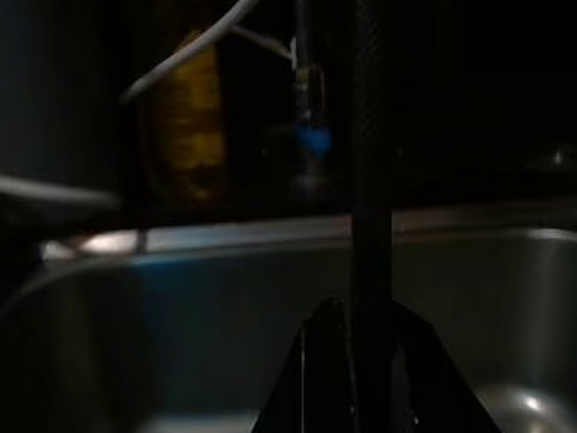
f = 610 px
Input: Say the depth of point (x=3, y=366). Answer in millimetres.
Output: 440 millimetres
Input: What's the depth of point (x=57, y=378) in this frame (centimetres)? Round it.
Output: 50 centimetres
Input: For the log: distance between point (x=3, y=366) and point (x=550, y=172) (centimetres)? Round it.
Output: 50 centimetres
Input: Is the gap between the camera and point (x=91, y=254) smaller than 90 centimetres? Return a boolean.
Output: True
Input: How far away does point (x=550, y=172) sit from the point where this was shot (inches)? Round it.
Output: 22 inches
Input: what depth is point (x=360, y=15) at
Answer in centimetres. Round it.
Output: 8 centimetres
